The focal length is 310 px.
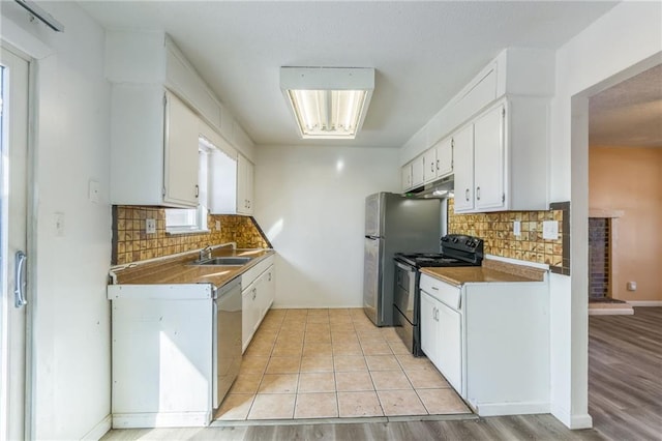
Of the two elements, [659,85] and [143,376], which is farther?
[659,85]

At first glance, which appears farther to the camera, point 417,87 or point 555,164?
point 417,87

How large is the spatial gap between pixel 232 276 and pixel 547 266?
7.18 ft

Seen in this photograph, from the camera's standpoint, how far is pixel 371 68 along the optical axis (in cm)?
219

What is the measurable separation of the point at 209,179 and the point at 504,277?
305 cm

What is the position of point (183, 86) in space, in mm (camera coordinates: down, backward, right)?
(-892, -2049, -982)

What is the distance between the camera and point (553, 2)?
1544 millimetres

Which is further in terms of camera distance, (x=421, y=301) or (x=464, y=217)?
(x=464, y=217)

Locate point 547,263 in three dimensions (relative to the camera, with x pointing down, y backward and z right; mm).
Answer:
(291, -2086, 1470)

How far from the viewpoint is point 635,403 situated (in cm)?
215

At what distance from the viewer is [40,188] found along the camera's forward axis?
142 centimetres

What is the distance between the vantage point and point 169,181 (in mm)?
1948

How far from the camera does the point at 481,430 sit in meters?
1.89

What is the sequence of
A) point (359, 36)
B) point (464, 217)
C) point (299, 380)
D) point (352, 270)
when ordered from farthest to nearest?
point (352, 270)
point (464, 217)
point (299, 380)
point (359, 36)

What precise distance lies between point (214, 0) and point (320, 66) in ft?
2.66

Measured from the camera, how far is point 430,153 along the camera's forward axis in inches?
131

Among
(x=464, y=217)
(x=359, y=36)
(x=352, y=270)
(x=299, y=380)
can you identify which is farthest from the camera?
(x=352, y=270)

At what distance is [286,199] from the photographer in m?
4.43

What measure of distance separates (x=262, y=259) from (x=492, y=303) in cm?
233

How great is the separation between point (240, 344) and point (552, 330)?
2.24 metres

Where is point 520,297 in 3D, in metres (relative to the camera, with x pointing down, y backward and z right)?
(0.52, -2.07, 1.28)

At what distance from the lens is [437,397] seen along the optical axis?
2213 millimetres

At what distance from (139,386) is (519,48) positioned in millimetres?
3164
